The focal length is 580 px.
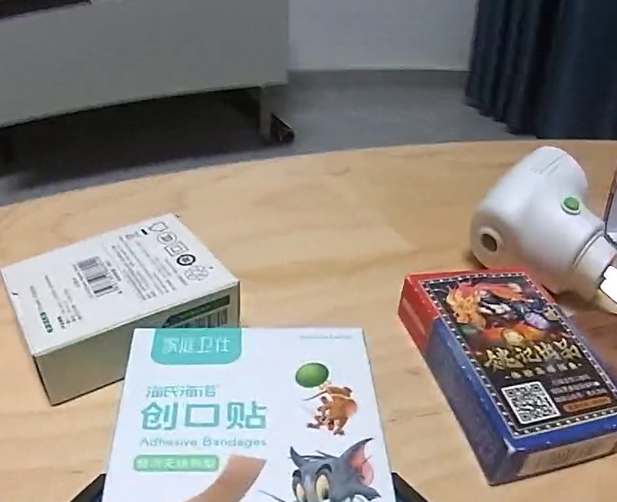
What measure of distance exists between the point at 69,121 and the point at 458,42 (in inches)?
50.06

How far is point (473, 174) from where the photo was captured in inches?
15.37

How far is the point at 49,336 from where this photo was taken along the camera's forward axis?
19.7 cm

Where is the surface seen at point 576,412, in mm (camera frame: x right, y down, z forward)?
(94, 52, 180)

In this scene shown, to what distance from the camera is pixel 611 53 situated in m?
1.33

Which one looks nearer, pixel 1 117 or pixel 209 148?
pixel 1 117

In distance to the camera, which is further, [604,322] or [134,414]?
[604,322]

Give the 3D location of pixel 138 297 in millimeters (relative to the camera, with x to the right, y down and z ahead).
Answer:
(-66, 17, 218)

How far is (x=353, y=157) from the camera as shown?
0.40m

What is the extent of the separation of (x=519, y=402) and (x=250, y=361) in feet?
0.31

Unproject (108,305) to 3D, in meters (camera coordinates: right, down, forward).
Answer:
(-0.077, 0.020, 0.213)

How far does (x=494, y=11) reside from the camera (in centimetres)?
157.4

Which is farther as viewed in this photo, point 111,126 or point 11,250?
point 111,126

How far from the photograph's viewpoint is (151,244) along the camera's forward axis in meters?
0.24

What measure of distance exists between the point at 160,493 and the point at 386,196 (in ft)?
0.86

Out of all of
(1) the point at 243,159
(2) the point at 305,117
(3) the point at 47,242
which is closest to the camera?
(3) the point at 47,242

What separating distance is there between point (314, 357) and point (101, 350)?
0.307 feet

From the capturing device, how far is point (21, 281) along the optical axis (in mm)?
222

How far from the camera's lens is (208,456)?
0.13 meters

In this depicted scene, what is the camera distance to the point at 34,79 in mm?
997

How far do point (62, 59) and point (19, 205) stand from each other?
2.658ft

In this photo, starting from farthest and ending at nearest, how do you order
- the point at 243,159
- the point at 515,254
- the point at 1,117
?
1. the point at 243,159
2. the point at 1,117
3. the point at 515,254

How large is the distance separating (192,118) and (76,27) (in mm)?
544
